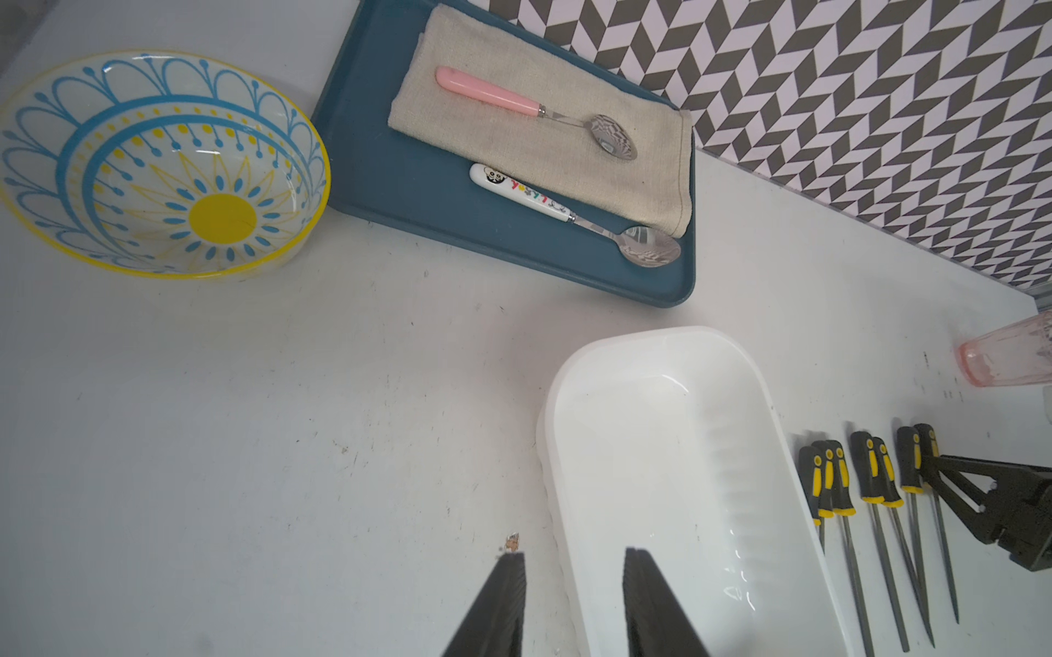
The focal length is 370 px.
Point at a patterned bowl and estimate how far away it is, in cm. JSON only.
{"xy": [165, 165], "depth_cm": 22.8}
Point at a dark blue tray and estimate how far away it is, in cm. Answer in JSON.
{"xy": [399, 188], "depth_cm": 28.7}
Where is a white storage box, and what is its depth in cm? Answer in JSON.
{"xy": [654, 455], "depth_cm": 29.1}
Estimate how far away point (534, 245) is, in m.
0.312
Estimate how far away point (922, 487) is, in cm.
37.8
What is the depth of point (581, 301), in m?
0.317
